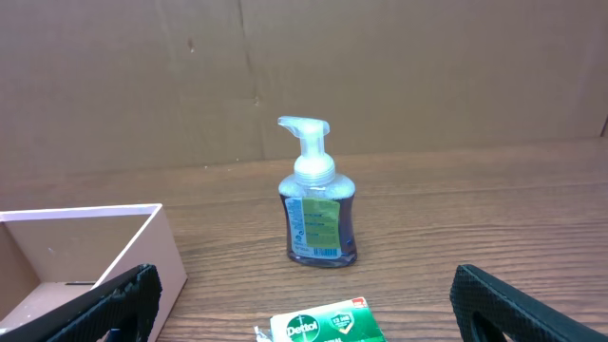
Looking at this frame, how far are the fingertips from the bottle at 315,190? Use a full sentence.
The distance separating the bottle at 315,190 from the fingertips is 8.6 inches.
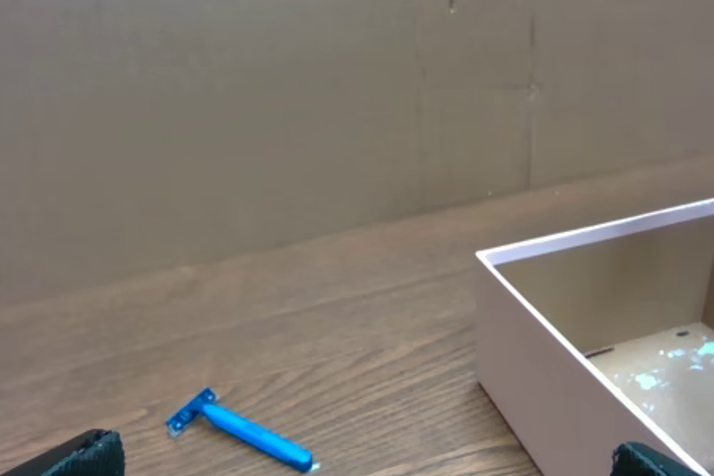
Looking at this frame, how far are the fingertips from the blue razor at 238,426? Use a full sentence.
The distance separating the blue razor at 238,426 from the fingertips is 10.3 inches.
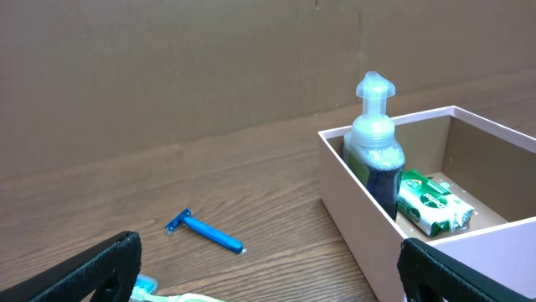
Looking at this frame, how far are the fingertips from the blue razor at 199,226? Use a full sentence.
The distance separating the blue razor at 199,226 from the fingertips is 10.4 inches.
